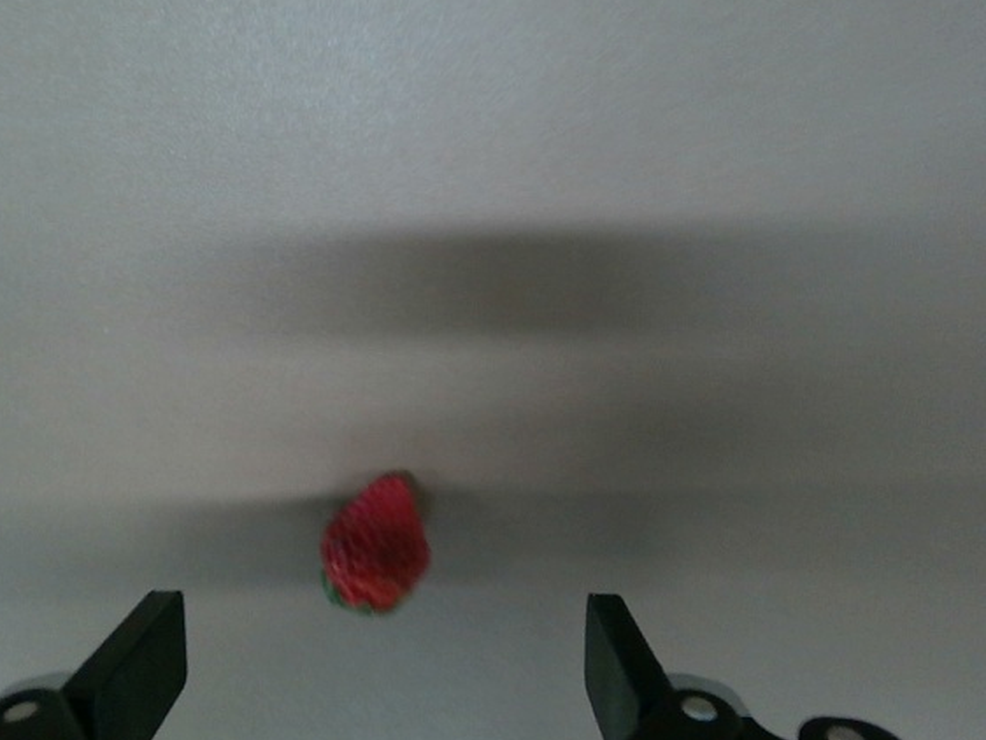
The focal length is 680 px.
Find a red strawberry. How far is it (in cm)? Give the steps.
Pixel: (376, 546)
Edge pixels: (375, 479), (375, 611)
Size in pixels = 611 - 479 = 132 px
Actual size ~ 3.7 cm
Distance = focal length * actual size / size in pixels = 680 * 3.7 / 132 = 19.1 cm
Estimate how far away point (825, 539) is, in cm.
20.6
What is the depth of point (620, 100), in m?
0.17
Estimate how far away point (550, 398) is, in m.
0.20
